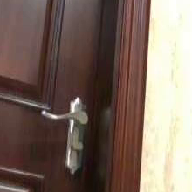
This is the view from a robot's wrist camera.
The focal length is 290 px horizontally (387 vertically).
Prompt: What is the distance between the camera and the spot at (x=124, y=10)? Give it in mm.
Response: Approx. 715 mm

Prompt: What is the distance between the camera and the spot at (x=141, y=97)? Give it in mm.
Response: Approx. 674 mm

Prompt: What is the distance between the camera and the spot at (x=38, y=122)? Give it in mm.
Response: Approx. 685 mm

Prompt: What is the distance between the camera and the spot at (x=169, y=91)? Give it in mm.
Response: Approx. 737 mm

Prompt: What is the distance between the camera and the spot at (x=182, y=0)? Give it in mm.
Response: Approx. 807 mm

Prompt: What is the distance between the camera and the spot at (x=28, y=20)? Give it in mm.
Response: Approx. 723 mm

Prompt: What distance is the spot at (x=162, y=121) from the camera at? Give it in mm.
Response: Approx. 713 mm

